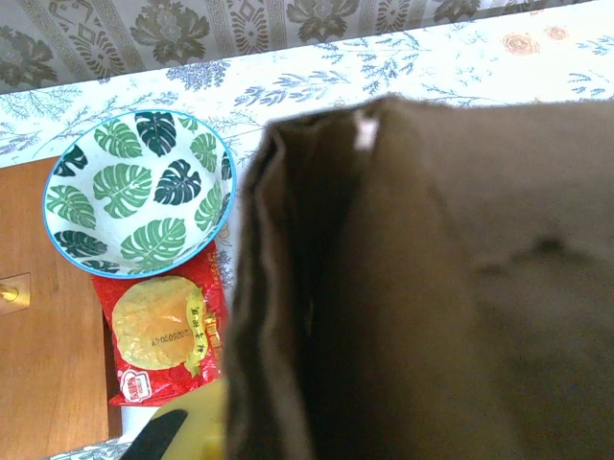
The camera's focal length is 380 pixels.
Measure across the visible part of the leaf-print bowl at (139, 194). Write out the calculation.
Actual size: about 12.0 cm
Edge pixels: (55, 244), (224, 143)
Size in pixels = sqrt((224 - 55)^2 + (244 - 143)^2) = 197 px
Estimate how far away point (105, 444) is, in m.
0.23
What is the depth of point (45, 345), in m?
0.24
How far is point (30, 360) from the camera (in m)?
0.23
